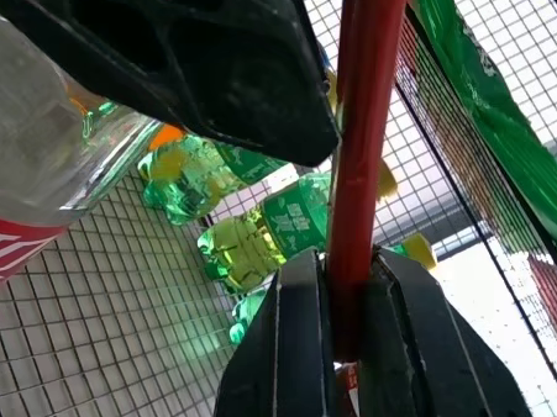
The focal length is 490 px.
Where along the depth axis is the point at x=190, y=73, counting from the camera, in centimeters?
Roughly 6.7 centimeters from the viewpoint.

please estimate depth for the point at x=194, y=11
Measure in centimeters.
Maybe 6.1 centimeters.

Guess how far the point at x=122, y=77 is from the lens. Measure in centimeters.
Depth: 6.7 centimeters.

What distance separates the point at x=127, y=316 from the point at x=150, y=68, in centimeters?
~22.7 centimeters

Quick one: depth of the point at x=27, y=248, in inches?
4.3 inches.

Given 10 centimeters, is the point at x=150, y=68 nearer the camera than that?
Yes.

